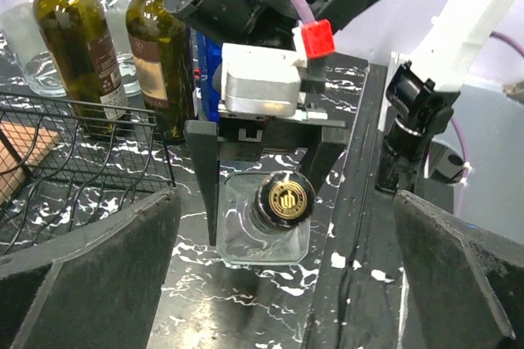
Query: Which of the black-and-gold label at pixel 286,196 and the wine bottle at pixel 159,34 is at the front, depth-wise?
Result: black-and-gold label
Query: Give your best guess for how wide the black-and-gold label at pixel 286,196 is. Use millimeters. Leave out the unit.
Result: 18
